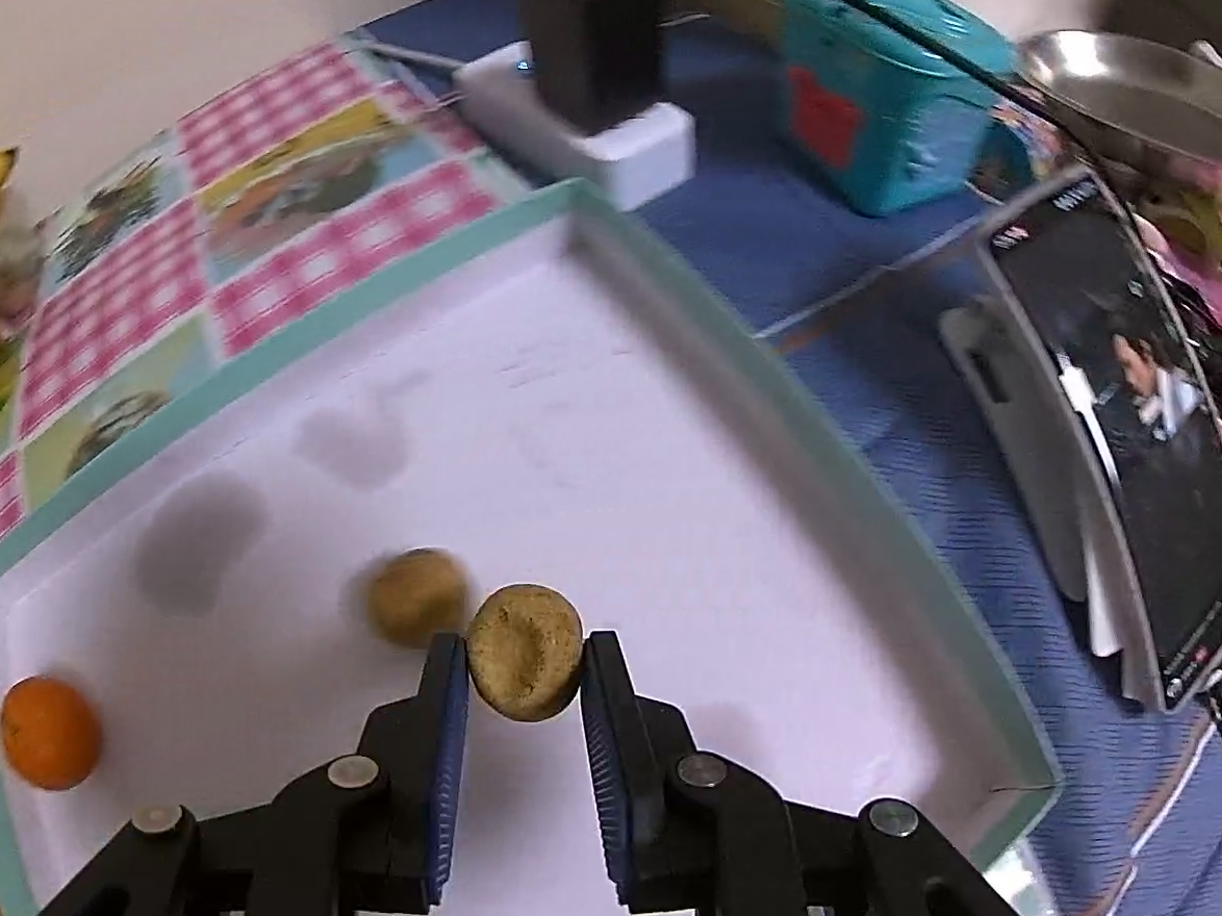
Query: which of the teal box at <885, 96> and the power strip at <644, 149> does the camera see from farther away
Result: the power strip
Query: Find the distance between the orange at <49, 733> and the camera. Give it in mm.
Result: Maybe 146 mm.
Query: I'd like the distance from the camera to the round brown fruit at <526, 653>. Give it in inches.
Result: 4.3 in.
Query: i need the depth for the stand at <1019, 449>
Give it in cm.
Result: Depth: 15.6 cm.
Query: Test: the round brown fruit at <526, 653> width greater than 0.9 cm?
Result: Yes
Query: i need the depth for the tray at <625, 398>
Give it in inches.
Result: The tray at <625, 398> sits about 7.3 in away.
